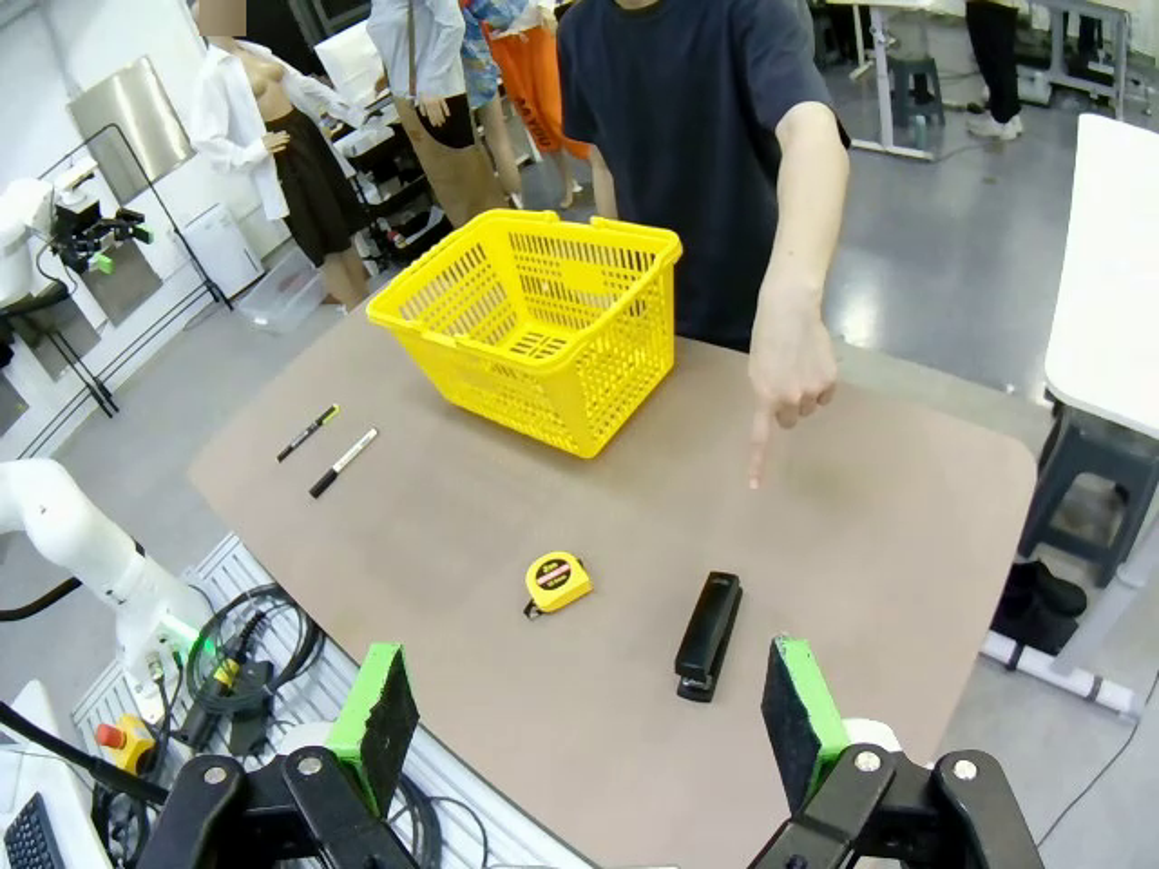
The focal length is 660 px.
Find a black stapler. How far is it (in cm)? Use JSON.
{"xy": [710, 625], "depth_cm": 56.3}
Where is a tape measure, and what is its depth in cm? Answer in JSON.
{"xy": [556, 578], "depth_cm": 66.9}
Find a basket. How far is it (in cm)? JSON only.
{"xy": [536, 317], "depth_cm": 98.9}
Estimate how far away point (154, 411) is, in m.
3.06
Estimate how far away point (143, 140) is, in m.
3.04
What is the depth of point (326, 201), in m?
2.24
